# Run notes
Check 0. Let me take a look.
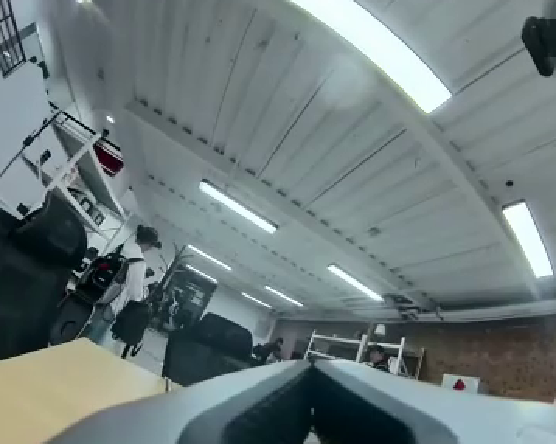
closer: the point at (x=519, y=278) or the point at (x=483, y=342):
The point at (x=519, y=278)
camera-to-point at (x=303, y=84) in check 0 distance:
1.31 m
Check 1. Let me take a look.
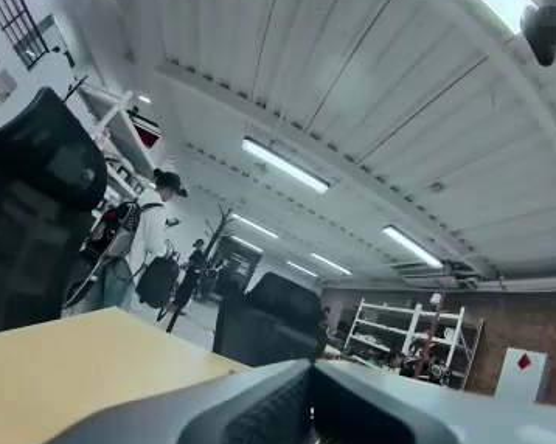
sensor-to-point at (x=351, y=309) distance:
3.60 m
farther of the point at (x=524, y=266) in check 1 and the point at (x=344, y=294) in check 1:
The point at (x=344, y=294) in check 1
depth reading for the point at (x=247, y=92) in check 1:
1.84 m
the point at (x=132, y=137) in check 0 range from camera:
2.48 m
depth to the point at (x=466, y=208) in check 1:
1.67 m
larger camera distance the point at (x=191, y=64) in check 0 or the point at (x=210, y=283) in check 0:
The point at (x=210, y=283) in check 0
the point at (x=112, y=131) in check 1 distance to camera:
1.64 m
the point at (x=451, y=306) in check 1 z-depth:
2.50 m
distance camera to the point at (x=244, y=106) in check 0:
1.63 m
